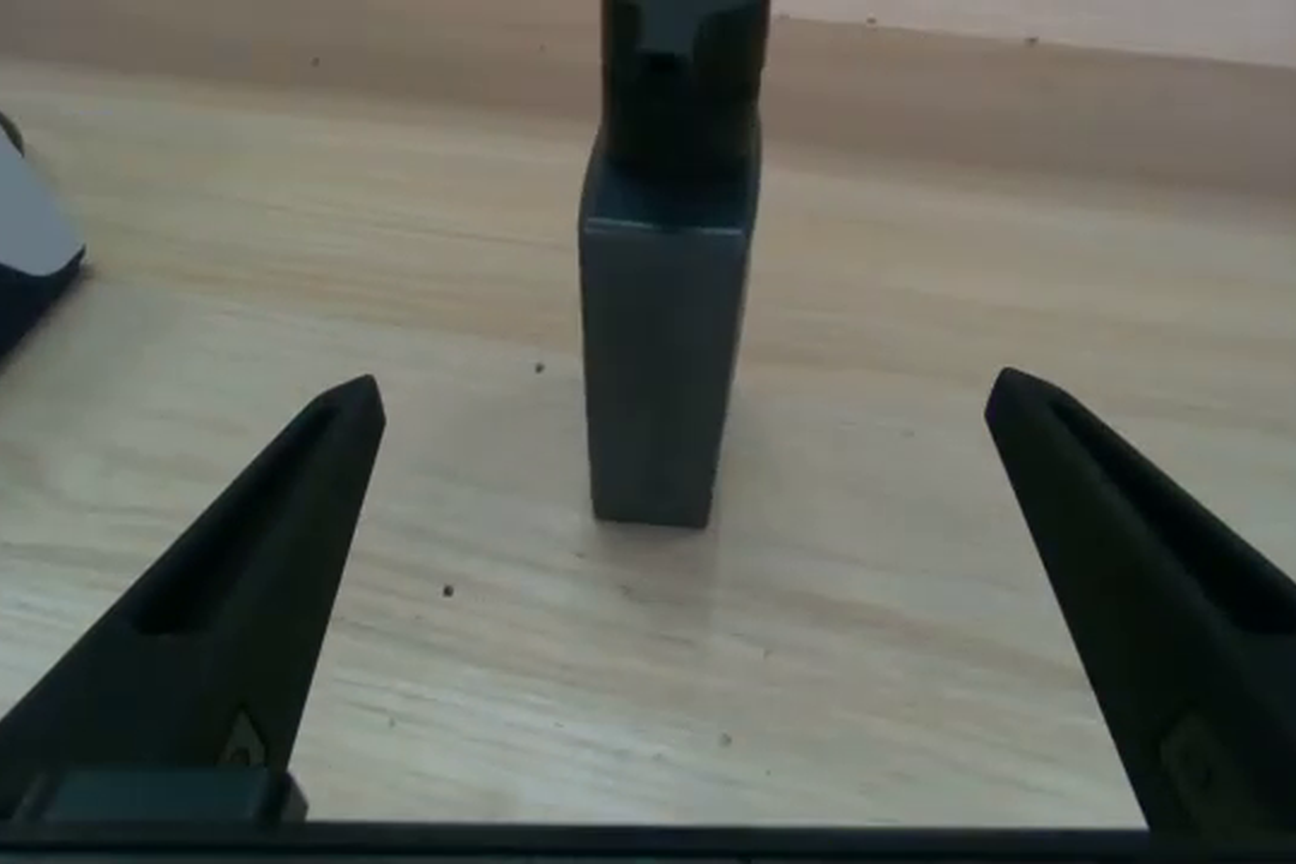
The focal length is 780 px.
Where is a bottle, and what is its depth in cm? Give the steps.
Location: (673, 313)
Endpoints: (580, 250), (747, 266)
Apparent span = √((747 - 580)² + (266 - 250)²) = 168 px
Physical span ≈ 3.3 cm
Depth = focal length · physical span / apparent span = 780 · 3.3 / 168 = 15.3 cm
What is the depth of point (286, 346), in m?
0.271
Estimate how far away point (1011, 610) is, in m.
0.218
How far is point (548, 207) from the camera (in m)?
0.341
